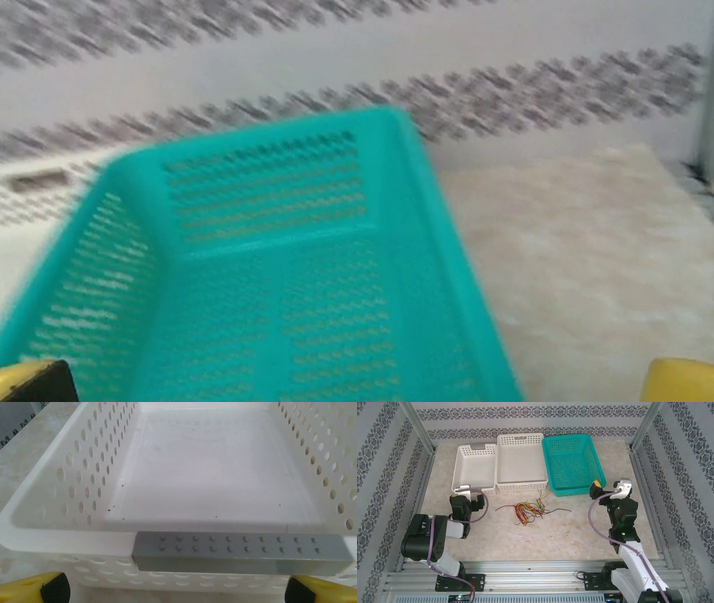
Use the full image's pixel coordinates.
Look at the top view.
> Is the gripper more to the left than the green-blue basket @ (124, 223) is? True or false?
False.
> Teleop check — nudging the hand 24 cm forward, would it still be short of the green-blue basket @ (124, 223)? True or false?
True.
